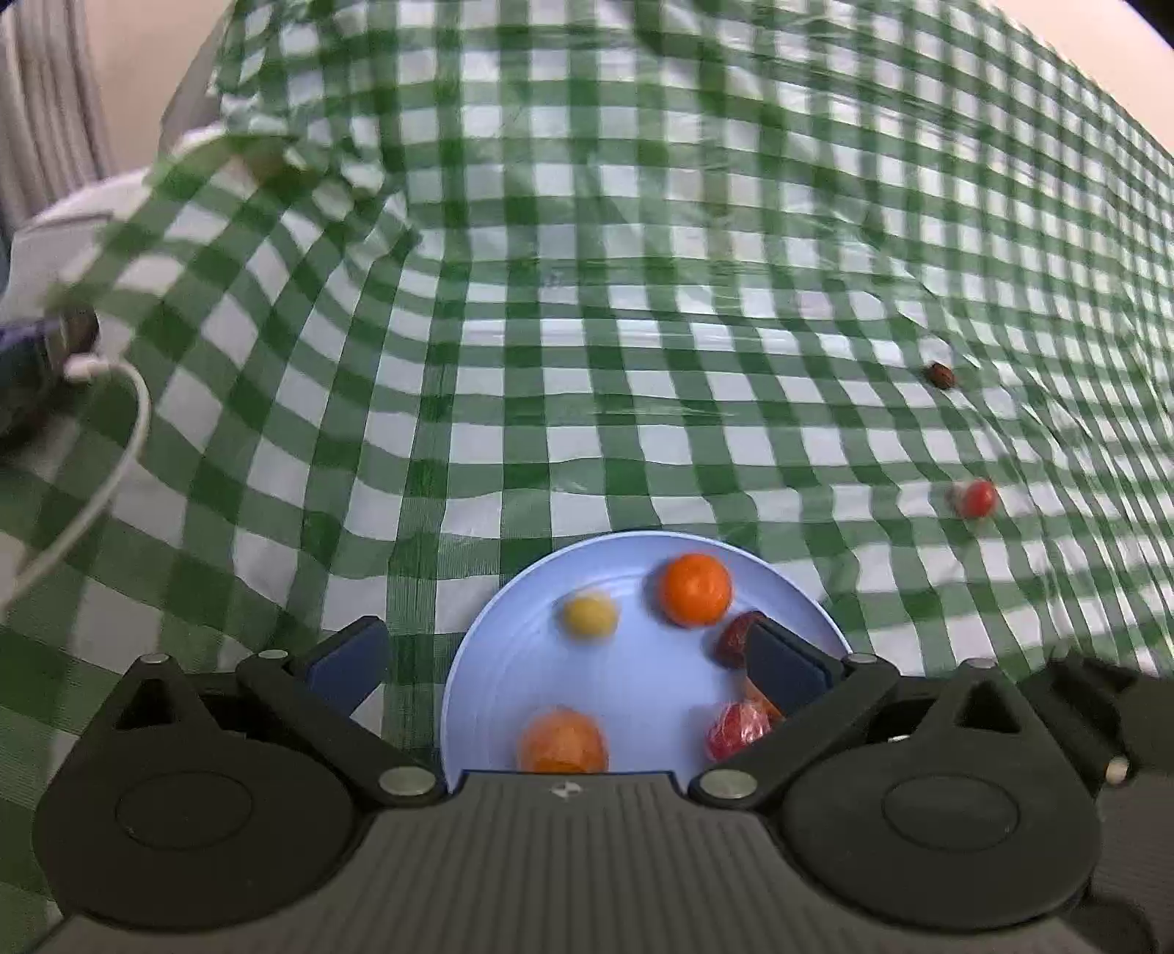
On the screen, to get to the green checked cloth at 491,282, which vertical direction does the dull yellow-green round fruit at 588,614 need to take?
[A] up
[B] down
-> [A] up
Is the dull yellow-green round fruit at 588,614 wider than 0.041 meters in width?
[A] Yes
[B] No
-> [B] No
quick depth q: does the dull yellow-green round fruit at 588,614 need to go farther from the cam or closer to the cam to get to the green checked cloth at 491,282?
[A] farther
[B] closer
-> [A] farther
